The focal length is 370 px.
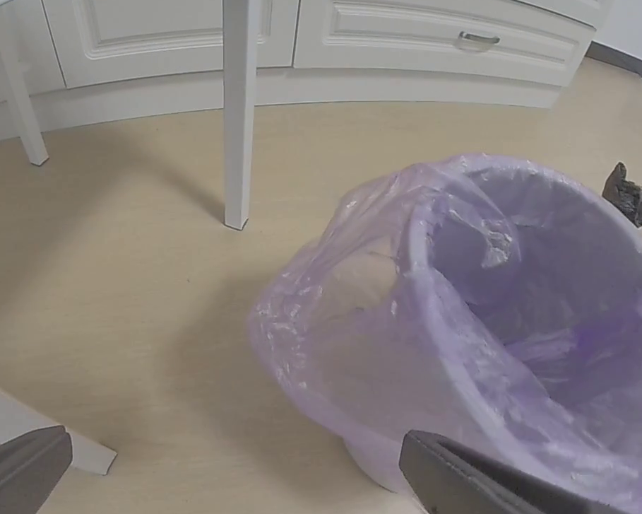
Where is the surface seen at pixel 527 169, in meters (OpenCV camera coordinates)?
(0.163, -0.066, 0.274)

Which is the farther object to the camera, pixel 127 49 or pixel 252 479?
pixel 127 49

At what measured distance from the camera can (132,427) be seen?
1.002ft

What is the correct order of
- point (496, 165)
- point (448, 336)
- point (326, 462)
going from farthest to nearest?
point (326, 462) > point (496, 165) > point (448, 336)

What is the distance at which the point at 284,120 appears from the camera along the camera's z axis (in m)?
0.662

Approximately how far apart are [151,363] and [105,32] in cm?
49.8

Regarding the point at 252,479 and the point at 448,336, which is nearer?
the point at 448,336

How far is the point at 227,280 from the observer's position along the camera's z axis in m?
0.432

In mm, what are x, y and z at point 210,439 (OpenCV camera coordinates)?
(-100, 177, 319)

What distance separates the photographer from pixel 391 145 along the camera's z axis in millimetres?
674

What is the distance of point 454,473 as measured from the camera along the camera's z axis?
0.238 feet

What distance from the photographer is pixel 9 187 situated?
1.457 ft

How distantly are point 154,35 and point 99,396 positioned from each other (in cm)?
53.3

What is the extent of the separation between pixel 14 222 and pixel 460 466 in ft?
1.917

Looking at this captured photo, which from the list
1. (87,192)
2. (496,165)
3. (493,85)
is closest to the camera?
(496,165)

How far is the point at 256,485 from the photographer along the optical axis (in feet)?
1.001

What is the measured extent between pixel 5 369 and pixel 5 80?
39.9 cm

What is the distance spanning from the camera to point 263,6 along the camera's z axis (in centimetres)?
51.9

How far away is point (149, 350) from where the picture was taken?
356 millimetres

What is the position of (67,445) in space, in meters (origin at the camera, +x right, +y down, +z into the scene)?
(-0.067, 0.053, 0.078)

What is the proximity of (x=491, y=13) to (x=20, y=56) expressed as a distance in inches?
34.47

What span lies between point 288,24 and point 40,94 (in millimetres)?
446

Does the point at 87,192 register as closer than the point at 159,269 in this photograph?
No
